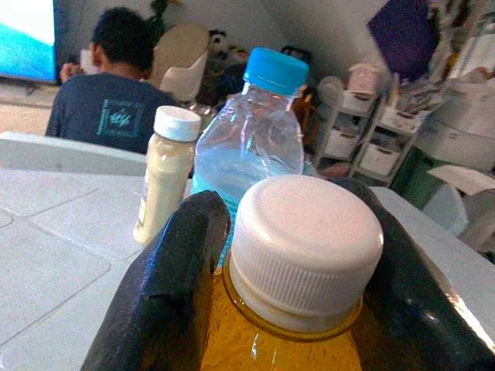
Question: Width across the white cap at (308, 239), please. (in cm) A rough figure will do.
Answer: 3

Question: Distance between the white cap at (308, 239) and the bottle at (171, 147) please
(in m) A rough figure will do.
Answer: 0.23

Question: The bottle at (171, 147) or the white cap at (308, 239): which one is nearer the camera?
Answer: white cap

